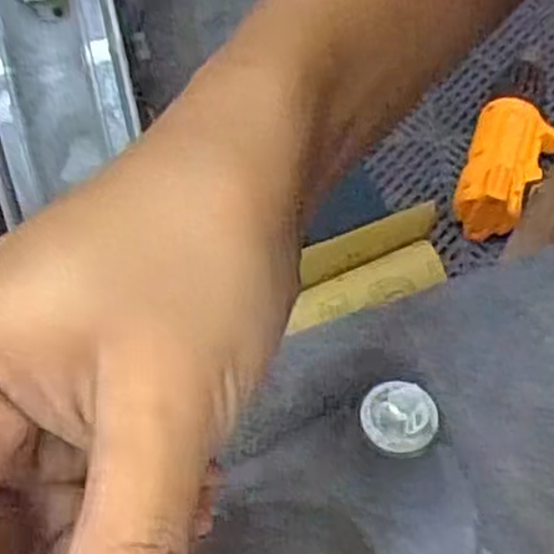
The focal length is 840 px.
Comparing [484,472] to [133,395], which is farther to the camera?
[484,472]

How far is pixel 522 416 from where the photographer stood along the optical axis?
0.328 metres

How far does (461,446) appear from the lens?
1.057ft

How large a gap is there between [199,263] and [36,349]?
3.4 cm

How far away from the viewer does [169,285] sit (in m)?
0.161

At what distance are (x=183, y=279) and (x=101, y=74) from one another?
494mm

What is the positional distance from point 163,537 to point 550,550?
8.59 inches

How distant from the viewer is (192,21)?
3.640ft

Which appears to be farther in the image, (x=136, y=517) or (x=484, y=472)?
(x=484, y=472)

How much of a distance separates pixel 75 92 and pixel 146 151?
47.9cm

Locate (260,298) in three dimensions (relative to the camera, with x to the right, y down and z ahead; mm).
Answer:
(-3, 5, 172)

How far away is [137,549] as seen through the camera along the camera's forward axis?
152 mm

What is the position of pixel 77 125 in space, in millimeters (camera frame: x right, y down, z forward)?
(-144, -108, 633)

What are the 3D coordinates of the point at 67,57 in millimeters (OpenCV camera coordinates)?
(-150, -156, 637)

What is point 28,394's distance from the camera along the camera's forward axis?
0.158 m

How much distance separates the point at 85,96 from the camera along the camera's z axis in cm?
63.1

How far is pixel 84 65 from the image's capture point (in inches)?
24.92

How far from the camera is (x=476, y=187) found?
2.896ft

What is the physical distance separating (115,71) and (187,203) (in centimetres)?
47.6

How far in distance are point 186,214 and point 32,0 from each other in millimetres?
524
